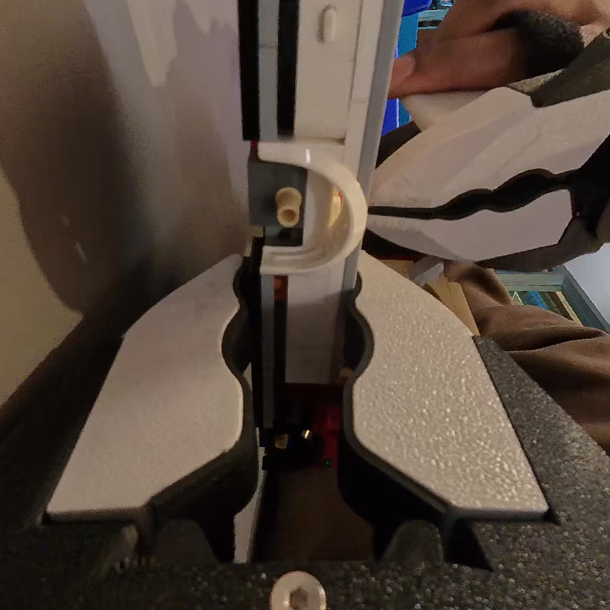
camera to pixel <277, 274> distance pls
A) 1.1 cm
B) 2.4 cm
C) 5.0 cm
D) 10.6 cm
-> D
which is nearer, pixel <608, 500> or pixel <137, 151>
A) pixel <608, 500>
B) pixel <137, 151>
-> A
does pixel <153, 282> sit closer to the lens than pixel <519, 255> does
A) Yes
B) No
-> A
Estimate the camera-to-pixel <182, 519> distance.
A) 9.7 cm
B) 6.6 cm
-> B
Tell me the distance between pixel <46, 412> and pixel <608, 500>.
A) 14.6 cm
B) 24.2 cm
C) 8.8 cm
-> C
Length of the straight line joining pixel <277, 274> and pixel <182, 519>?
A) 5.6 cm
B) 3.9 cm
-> A
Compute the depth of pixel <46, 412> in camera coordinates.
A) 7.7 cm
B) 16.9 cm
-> A
